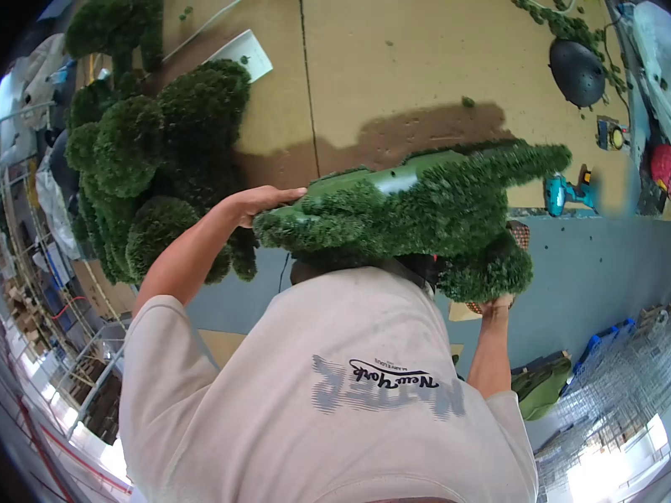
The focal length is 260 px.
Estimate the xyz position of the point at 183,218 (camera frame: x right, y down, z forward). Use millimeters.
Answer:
(-294, -63, 429)

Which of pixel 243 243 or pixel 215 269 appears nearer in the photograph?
pixel 215 269

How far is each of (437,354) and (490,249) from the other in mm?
229

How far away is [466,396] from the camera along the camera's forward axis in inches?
9.51

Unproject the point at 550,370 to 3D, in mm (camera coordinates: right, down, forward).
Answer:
(1961, 1112, 1552)

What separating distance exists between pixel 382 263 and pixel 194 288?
1.149ft

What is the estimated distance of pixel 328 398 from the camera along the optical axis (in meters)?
0.202

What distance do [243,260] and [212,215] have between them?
1.072ft

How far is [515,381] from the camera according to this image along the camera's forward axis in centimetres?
167.4

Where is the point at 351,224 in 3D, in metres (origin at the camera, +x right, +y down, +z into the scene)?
(0.024, -0.041, 0.386)

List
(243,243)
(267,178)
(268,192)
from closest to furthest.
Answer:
(268,192) < (267,178) < (243,243)

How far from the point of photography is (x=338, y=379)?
224 millimetres

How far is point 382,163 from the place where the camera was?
1.878 ft

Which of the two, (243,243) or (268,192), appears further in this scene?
(243,243)

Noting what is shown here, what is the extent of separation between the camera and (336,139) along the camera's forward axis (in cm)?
55.9

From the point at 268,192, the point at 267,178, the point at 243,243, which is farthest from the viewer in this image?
the point at 243,243

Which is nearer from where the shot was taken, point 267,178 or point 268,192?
point 268,192

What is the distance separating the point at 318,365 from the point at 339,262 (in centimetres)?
22.4

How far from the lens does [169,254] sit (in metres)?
0.324

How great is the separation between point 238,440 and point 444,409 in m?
0.195

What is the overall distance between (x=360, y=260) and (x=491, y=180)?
0.254m

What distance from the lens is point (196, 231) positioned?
361mm

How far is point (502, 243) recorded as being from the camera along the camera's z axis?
407mm
